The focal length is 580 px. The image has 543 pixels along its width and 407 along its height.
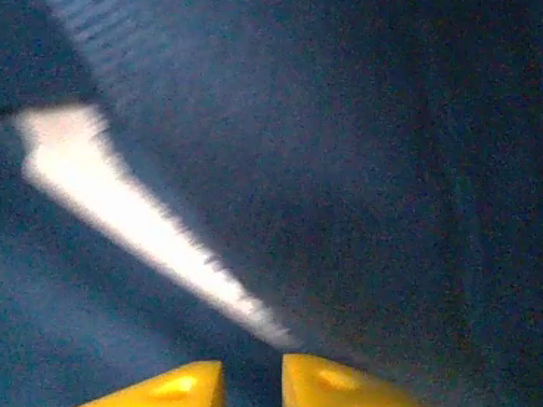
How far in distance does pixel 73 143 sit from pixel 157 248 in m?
0.052

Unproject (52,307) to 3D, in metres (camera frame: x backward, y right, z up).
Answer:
(-0.175, -0.067, -0.032)

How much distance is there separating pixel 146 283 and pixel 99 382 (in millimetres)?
33

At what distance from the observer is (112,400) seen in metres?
0.078

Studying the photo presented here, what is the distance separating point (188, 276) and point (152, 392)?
0.365 feet

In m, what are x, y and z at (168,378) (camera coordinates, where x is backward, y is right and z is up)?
(-0.086, -0.015, -0.026)

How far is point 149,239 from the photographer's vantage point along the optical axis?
0.639ft

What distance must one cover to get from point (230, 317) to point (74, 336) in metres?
0.048

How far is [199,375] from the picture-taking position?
85 mm

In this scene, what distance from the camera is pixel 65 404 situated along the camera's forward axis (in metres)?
0.162

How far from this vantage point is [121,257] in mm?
189

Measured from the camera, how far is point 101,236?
7.51 inches

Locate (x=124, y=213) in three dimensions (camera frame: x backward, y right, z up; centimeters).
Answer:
(-19.8, -5.1, -0.3)

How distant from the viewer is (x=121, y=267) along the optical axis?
0.187 m

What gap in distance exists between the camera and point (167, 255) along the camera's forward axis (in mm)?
193

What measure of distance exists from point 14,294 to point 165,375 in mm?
108

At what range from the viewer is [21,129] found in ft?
0.668
